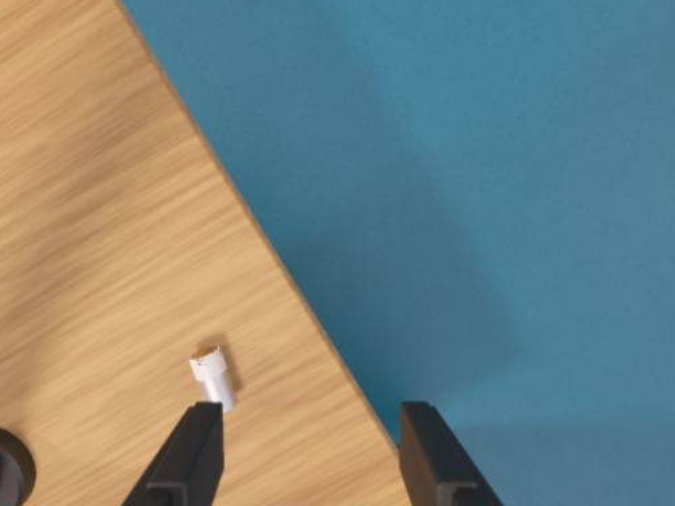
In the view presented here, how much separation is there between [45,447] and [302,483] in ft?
0.76

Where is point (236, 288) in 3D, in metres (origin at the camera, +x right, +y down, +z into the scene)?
(-0.087, 0.030, 0.363)

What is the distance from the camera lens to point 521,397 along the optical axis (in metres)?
1.13

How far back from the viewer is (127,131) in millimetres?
337

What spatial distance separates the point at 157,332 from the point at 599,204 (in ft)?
3.49

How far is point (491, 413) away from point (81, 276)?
105.7 cm

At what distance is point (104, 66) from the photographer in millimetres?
328

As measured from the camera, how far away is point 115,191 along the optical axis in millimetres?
343

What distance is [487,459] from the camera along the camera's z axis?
1.15 m

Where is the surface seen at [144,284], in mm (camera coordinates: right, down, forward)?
(-164, 27, 356)

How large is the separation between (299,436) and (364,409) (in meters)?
0.06

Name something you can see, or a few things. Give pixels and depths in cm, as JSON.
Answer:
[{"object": "battery", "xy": [214, 376], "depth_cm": 34.7}]

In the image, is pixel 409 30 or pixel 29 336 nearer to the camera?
pixel 29 336

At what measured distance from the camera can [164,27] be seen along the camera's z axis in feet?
3.06

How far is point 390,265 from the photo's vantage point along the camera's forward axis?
1.05 m

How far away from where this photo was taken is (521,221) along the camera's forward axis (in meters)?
1.06
